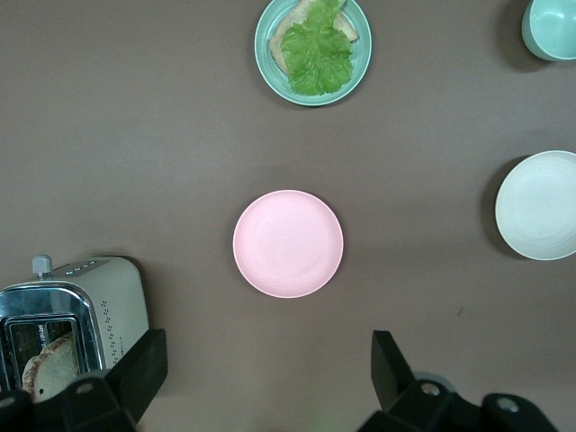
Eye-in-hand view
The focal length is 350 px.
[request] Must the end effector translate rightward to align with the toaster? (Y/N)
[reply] N
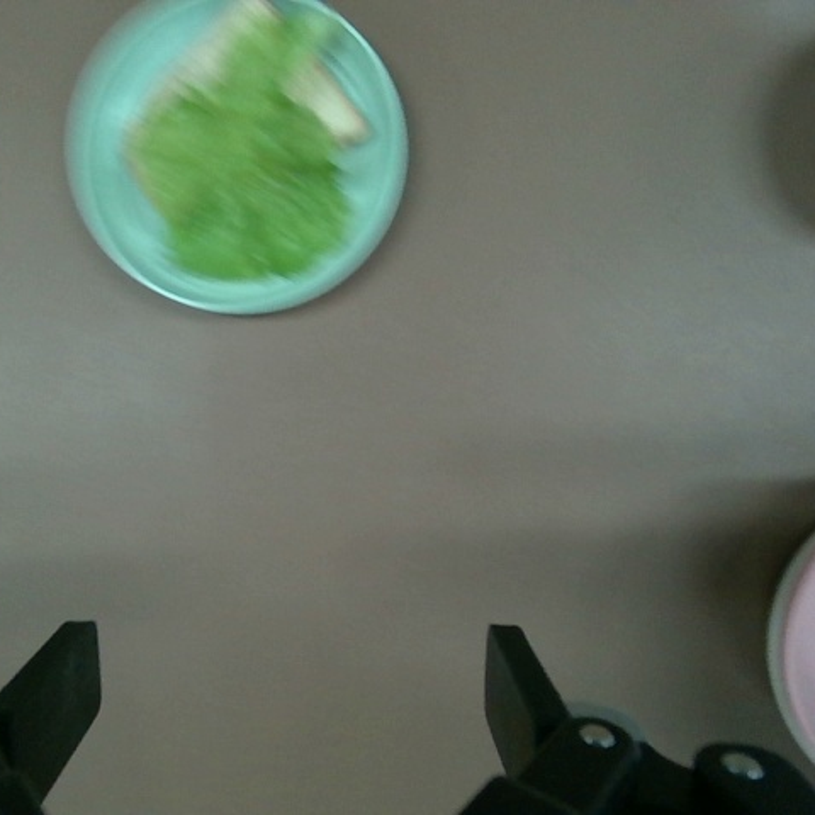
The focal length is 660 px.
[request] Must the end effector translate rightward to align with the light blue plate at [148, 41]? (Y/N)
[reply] N
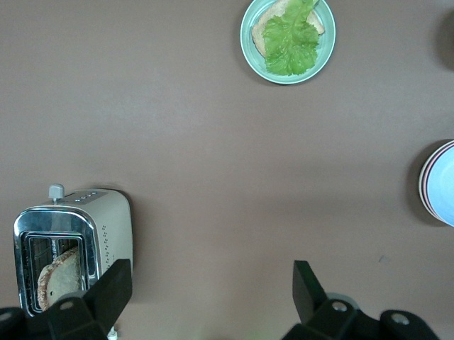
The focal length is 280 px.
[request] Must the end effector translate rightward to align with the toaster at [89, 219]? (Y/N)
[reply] N
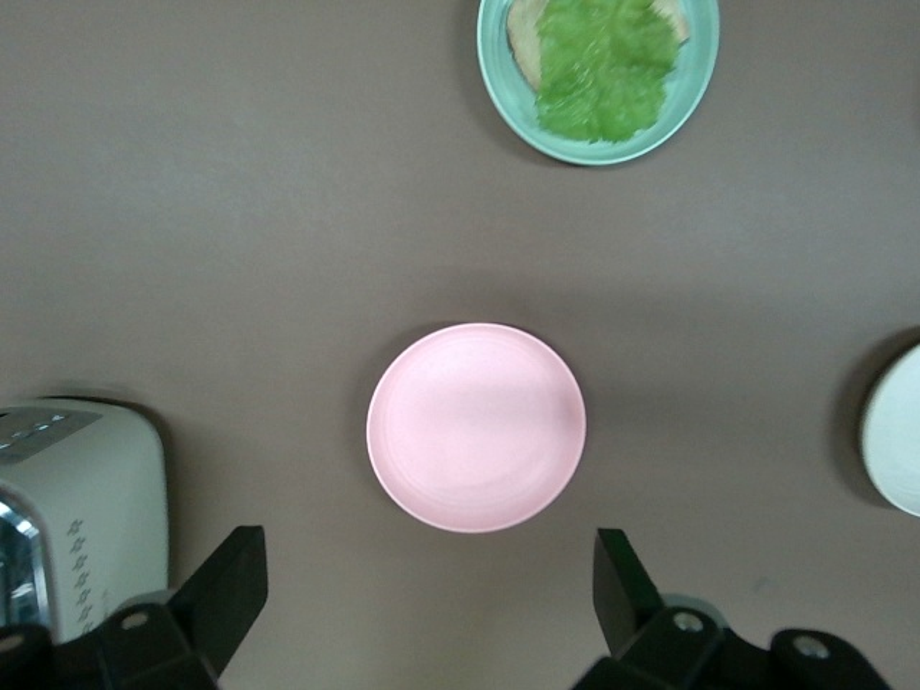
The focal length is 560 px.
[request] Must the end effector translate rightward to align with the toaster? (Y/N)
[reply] N
